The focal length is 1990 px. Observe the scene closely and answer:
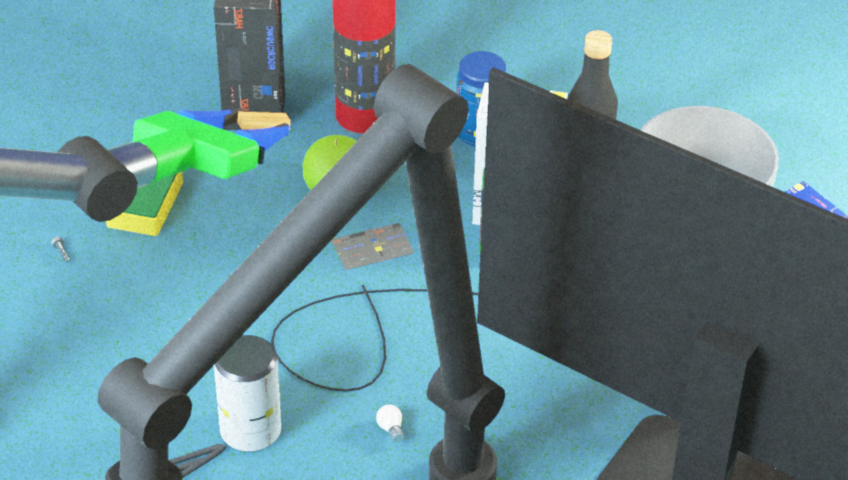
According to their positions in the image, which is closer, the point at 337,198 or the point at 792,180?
the point at 337,198

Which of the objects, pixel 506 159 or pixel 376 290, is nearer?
pixel 506 159

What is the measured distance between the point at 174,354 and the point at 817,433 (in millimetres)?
646

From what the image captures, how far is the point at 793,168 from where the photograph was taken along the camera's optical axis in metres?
2.476

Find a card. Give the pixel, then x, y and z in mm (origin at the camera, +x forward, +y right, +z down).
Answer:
[372,246], at (2369, -61, 8)

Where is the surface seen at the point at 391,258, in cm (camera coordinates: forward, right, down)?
(235.5, -3.8, 2.2)

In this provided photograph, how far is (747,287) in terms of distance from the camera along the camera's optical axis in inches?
72.97

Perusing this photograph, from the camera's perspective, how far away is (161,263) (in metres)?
2.345

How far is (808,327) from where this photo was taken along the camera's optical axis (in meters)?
1.840

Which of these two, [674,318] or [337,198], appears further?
[674,318]

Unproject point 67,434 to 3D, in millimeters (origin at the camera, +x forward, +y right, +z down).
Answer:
(2161, -386, 211)

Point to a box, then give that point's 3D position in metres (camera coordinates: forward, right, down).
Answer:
(250, 56), at (2.425, -0.211, -0.223)

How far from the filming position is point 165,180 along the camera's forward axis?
2.393 meters

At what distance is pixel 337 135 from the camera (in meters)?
2.403

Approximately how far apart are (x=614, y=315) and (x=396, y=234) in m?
0.463

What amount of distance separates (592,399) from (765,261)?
43.6 cm

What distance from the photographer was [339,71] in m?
2.458

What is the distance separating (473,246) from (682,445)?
0.462 metres

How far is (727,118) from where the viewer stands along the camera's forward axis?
94.96 inches
